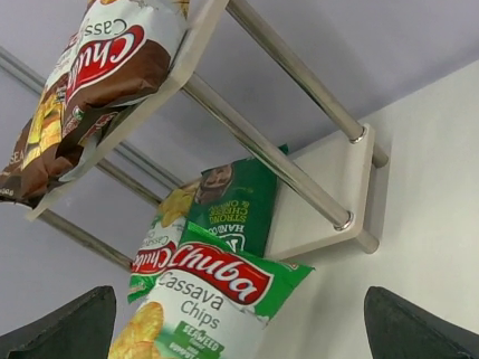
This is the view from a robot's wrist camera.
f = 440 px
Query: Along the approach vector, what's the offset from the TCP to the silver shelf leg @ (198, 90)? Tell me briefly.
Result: 31.8 centimetres in the pointing direction.
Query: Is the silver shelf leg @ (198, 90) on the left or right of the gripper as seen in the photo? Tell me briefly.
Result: Should be left.
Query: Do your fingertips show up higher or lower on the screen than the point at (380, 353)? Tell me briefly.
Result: The fingertips are higher in the picture.
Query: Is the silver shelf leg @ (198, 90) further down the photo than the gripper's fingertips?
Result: No.
